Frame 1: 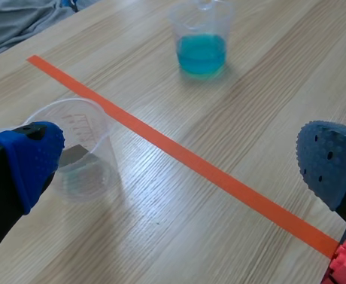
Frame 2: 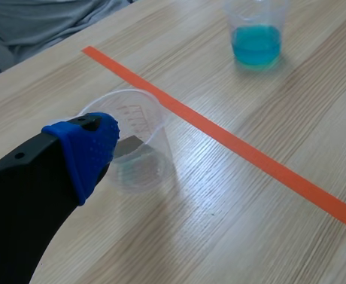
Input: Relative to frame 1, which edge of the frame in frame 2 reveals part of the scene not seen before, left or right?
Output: left
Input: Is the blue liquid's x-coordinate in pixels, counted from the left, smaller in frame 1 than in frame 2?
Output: yes
